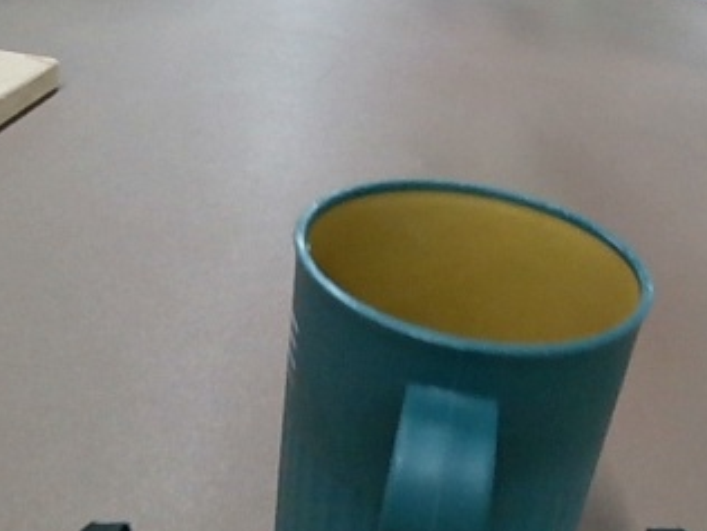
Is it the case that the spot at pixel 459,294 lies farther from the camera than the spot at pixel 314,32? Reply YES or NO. NO
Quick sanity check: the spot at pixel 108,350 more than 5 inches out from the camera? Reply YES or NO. YES
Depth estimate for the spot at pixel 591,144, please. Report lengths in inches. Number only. 23.6
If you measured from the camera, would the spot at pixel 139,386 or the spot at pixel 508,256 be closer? spot at pixel 508,256
